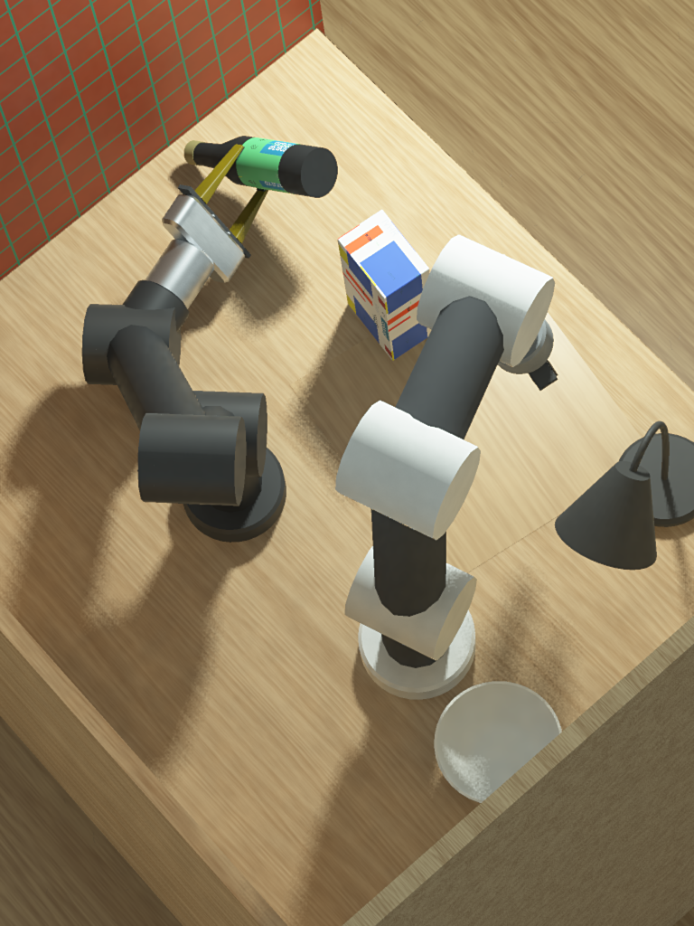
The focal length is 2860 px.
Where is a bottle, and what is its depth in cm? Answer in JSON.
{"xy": [271, 165], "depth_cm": 340.1}
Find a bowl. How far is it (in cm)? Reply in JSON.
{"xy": [492, 735], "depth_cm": 326.7}
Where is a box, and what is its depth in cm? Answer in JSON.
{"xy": [384, 283], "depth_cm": 329.8}
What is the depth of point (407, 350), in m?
3.46
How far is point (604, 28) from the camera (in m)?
4.40
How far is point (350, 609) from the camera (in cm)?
314.4
